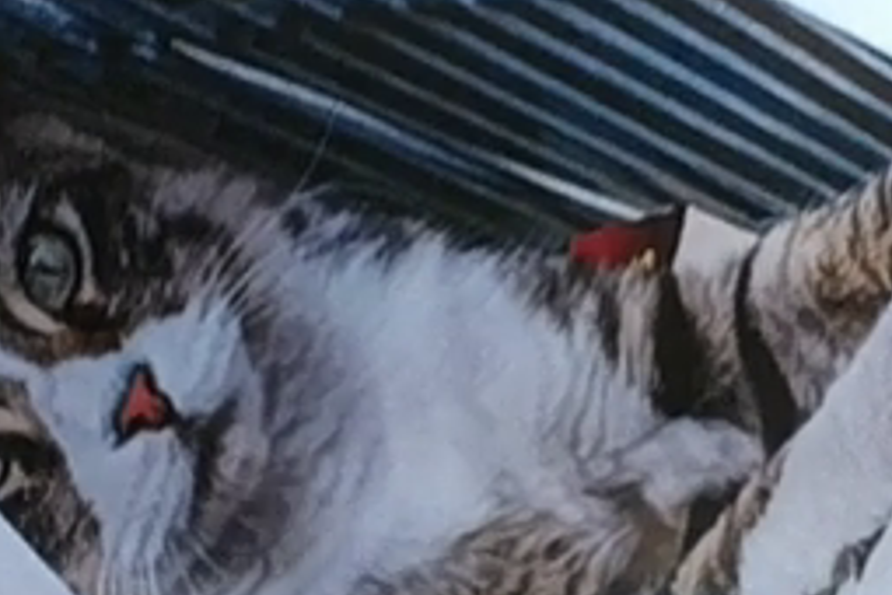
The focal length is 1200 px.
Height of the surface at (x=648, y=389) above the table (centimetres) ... 0
